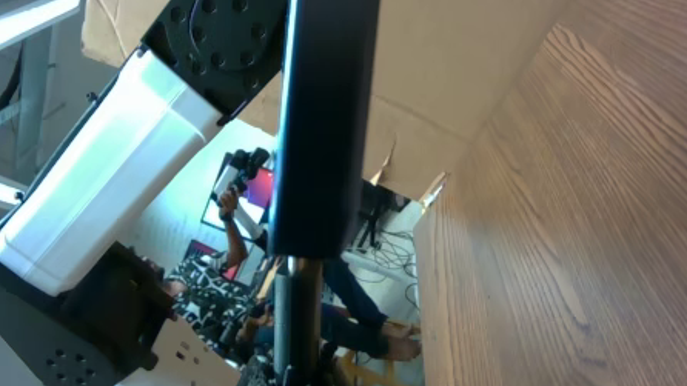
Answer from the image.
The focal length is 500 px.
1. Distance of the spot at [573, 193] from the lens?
Maybe 0.527 meters.
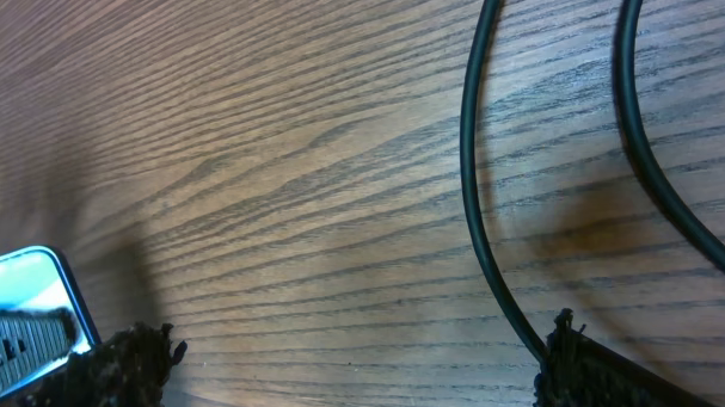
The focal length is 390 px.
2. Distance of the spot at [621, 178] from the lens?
Maybe 0.118 meters.
